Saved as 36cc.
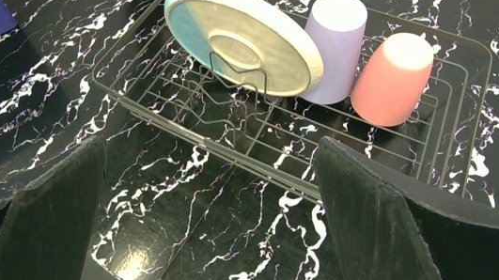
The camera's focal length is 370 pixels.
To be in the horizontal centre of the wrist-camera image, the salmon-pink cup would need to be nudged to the left.
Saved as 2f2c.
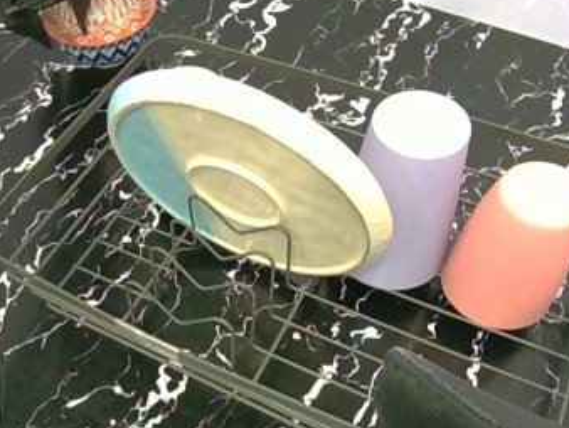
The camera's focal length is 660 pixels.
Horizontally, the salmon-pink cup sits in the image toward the right.
